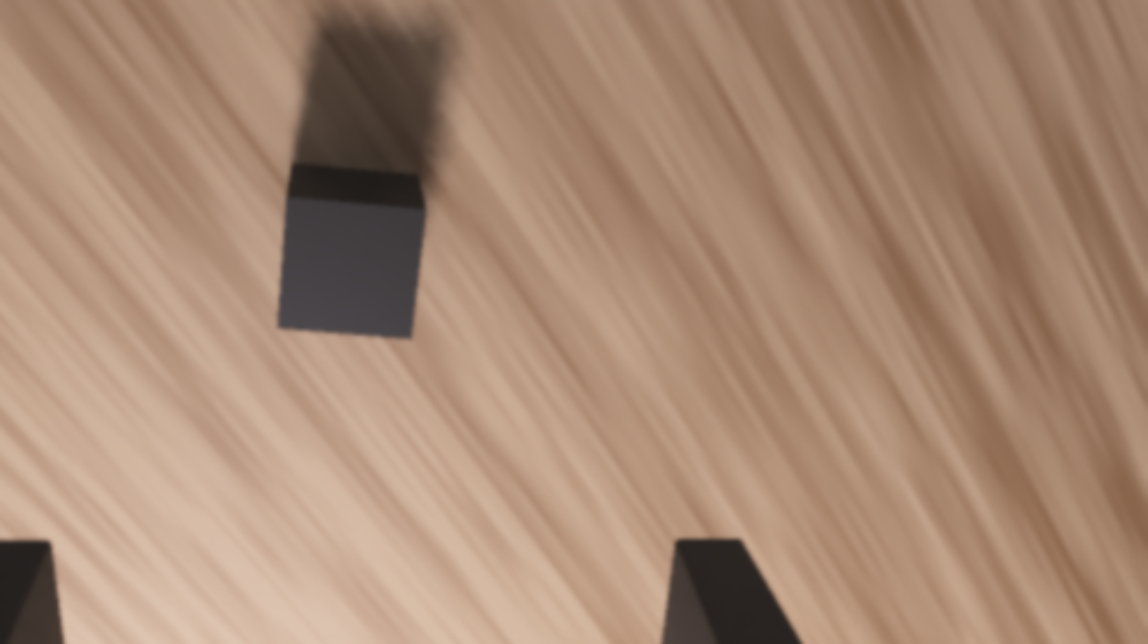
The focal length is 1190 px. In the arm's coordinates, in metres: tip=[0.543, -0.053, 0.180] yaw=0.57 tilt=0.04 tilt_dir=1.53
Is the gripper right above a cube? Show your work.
Cube: pixel (350, 251)
Where the gripper would land: (354, 271)
Error right in the image ~ -0.001 m
Error up in the image ~ 0.004 m
Image right, in the arm's axes = (cos(yaw), sin(yaw)) = (cos(0.57), sin(0.57)) = (0.842, 0.540)
Image up, in the arm's axes = (-sin(yaw), cos(yaw)) = (-0.540, 0.842)
Move = error right * image right + error up * image up = -0.001 * (0.842, 0.540) + 0.004 * (-0.540, 0.842) = (-0.003, 0.003) m
Target = tip + move = (0.543, -0.053) + (-0.003, 0.003) = (0.540, -0.050) m
Distance to move = sqrt((-0.003)**2 + 0.003**2) = 0.004 m
Lined up (within 0.02 m)? 0.004 < 0.02, so yes
